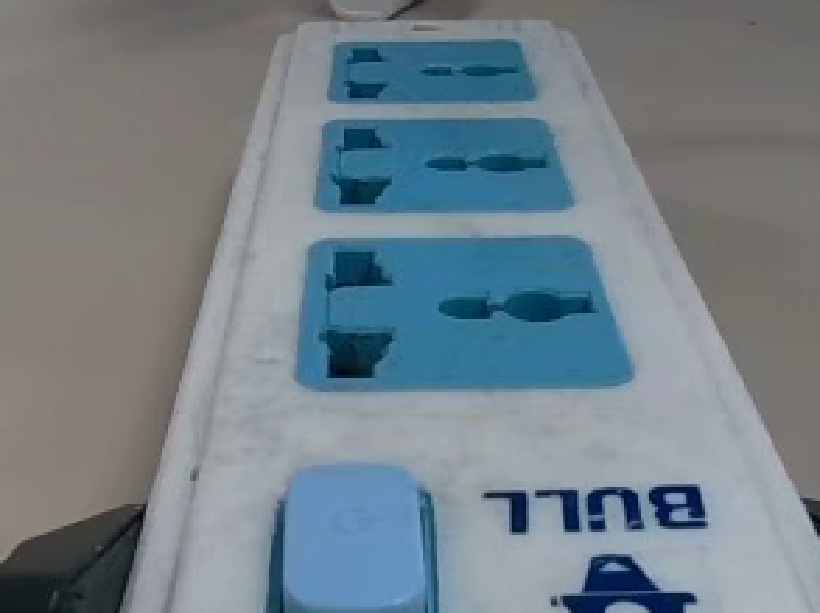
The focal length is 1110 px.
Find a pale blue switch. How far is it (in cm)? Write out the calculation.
Location: (354, 530)
Edges: (281, 557), (426, 557)
Size in the image = 426 - 281 = 145 px
Physical size ≈ 1.0 cm
Depth = focal length · physical size / size in the image = 1110 · 1.0 / 145 = 7.7 cm
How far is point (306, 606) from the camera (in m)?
0.07
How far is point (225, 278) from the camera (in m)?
0.12
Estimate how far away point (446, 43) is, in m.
0.20
